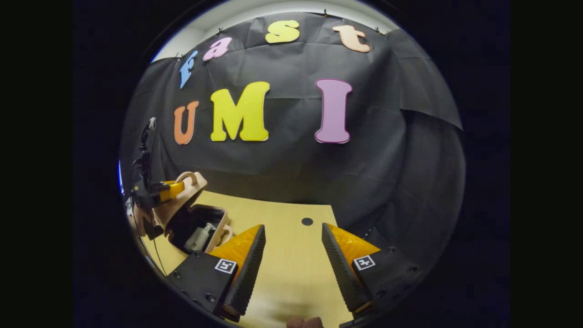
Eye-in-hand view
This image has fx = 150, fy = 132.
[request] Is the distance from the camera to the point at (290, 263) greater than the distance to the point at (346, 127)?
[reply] No.
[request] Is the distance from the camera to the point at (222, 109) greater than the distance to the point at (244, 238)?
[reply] Yes.
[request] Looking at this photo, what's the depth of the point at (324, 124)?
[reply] 0.643 meters.
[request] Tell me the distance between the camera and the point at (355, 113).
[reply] 0.617 meters.
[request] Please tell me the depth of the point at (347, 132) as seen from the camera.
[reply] 0.653 meters.
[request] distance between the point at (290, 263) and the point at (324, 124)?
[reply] 0.684 meters.
